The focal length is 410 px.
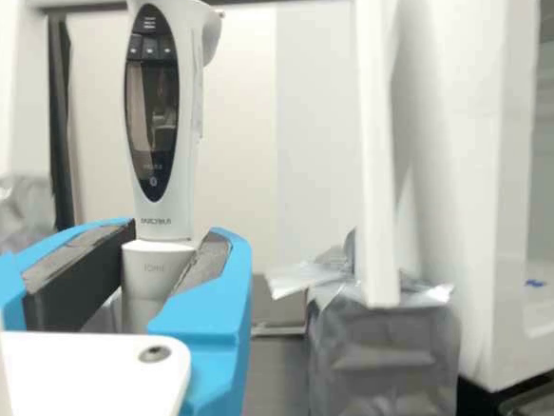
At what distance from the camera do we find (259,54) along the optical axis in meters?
1.095

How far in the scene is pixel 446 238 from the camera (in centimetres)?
31.5

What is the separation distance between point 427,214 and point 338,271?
8.5 centimetres

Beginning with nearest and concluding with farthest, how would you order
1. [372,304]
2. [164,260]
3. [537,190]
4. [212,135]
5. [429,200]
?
[164,260], [372,304], [429,200], [537,190], [212,135]

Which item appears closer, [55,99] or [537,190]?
[537,190]

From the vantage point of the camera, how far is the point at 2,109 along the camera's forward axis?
0.312 metres

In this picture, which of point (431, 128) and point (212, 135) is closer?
point (431, 128)

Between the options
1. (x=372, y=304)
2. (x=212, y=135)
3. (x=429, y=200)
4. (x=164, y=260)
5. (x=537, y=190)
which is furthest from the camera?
(x=212, y=135)

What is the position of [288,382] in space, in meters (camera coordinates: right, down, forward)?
(0.011, 0.165, 0.397)

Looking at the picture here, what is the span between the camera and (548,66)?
511 mm

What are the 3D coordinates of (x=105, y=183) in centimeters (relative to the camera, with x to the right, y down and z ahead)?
(-48.9, -7.1, 120.8)

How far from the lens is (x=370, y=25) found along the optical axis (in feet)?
0.953

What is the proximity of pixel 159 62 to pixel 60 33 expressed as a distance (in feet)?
4.079

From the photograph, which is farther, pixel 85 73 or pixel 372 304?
pixel 85 73

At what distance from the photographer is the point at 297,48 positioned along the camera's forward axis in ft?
1.651

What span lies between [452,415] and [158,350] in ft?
0.949

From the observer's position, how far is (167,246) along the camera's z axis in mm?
128

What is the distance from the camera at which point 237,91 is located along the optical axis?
1.113 m

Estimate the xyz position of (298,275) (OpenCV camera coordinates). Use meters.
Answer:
(0.018, 0.055, 0.338)

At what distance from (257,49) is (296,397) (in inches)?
36.76

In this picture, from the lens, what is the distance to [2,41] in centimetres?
31.5

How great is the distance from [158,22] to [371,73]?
7.86 inches

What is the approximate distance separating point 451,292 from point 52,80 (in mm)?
1187
